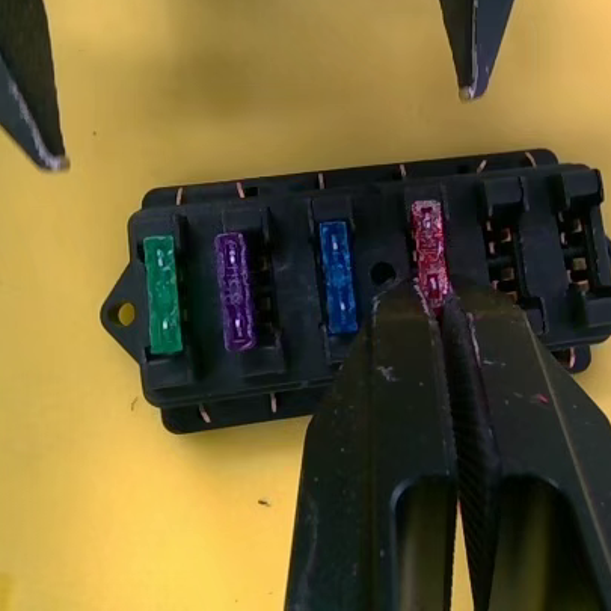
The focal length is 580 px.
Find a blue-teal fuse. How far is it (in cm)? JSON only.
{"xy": [335, 237], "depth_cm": 11.6}
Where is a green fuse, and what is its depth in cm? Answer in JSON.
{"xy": [160, 248], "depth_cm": 11.3}
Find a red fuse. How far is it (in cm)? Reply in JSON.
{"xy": [426, 211], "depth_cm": 11.5}
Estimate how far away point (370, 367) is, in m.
0.070
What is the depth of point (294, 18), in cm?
14.5
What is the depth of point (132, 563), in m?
0.122
